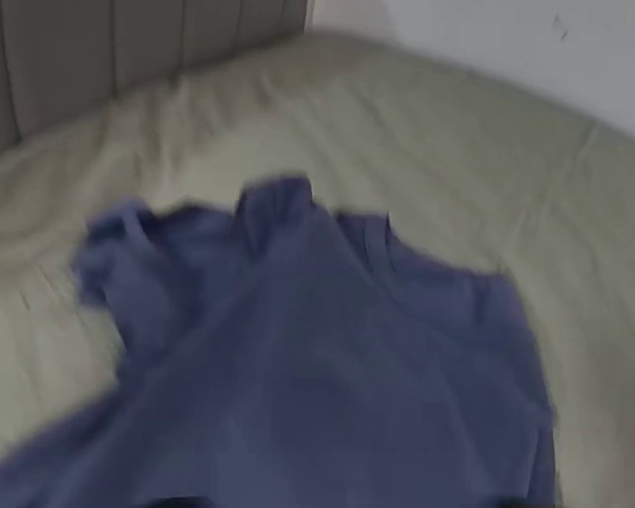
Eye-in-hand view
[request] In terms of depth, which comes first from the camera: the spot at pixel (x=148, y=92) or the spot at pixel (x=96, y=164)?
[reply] spot at pixel (x=96, y=164)
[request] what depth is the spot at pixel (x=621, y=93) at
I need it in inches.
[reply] 33.2
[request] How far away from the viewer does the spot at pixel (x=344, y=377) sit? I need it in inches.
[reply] 10.6
